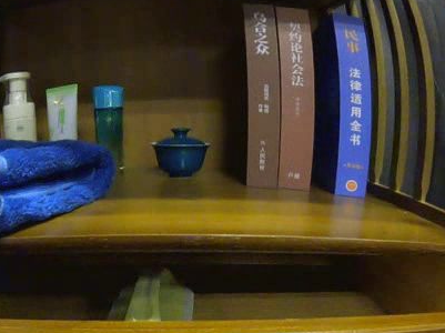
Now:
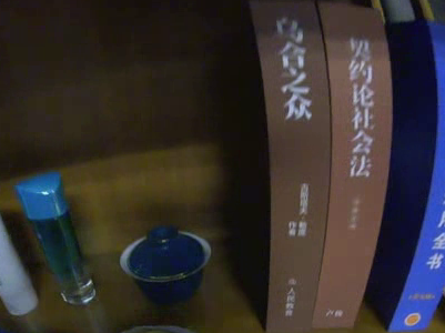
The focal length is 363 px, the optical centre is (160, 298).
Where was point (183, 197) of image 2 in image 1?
[195, 130]
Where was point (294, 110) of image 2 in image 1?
[260, 50]
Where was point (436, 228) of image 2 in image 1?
[350, 117]
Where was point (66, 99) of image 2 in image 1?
[129, 61]
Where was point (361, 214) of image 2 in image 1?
[300, 106]
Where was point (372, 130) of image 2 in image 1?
[302, 63]
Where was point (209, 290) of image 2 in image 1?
[206, 176]
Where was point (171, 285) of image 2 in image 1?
[182, 153]
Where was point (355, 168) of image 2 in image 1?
[294, 81]
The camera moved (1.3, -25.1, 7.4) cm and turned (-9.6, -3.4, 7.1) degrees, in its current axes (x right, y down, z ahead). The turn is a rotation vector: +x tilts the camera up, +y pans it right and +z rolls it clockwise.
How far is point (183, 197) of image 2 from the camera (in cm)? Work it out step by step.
Match in image 1: (195, 130)
Lens distortion: too large to triangulate
Depth by eye ≈ 36.4 cm
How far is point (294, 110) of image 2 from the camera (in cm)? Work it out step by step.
Match in image 1: (260, 50)
Lens distortion: too large to triangulate
Depth by eye ≈ 15.8 cm
